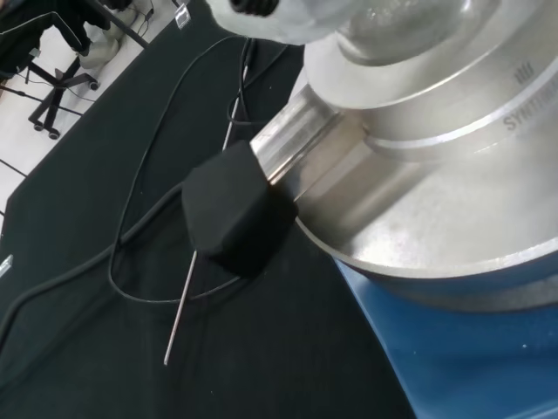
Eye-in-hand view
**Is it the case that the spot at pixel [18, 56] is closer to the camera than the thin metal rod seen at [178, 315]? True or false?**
False

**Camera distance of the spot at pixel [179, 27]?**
58.3 cm

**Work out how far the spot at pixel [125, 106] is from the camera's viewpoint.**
57.0 cm

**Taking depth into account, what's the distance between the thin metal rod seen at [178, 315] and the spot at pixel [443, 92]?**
25.1 cm

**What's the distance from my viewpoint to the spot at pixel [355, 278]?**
19.4 cm

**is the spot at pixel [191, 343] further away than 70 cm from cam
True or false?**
False

